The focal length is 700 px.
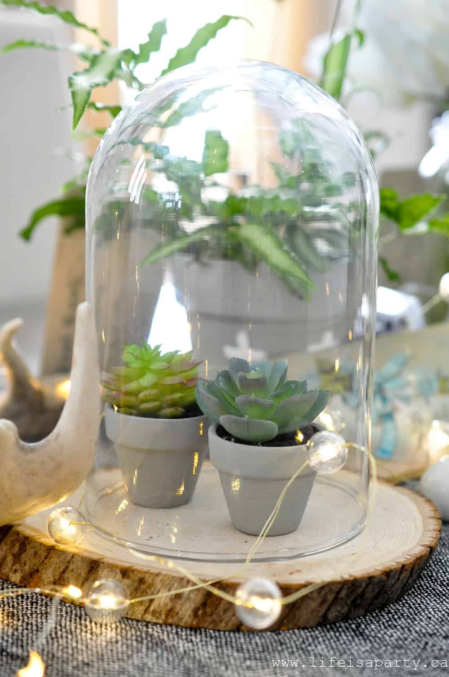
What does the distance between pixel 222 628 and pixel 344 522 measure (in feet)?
0.44

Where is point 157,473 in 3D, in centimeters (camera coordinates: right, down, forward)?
(-5, 10, 51)

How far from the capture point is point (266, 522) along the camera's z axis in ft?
1.55

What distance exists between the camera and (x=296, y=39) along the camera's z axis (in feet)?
5.20

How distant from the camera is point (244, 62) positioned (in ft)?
1.84

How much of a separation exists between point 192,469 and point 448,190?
792 millimetres

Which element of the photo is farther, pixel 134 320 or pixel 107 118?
pixel 107 118

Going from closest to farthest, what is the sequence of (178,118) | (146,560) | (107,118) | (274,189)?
(146,560) → (178,118) → (274,189) → (107,118)

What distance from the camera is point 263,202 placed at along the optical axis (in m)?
0.68

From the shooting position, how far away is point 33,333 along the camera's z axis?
4.01 feet

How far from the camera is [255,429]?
460 mm

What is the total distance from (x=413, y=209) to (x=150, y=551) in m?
0.52

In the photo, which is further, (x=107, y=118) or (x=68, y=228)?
(x=107, y=118)

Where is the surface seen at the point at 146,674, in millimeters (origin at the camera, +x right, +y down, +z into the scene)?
(-43, 183, 383)

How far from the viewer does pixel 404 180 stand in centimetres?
134

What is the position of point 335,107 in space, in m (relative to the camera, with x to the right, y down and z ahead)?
(0.09, -0.19, 0.57)

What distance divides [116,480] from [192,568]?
13 cm

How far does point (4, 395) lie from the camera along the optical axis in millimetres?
753

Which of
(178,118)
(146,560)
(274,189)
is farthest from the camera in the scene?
(274,189)

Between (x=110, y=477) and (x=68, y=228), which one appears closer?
(x=110, y=477)

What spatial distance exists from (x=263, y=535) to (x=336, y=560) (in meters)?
0.05

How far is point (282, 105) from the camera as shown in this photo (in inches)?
21.2

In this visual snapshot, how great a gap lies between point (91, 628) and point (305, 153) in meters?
0.37
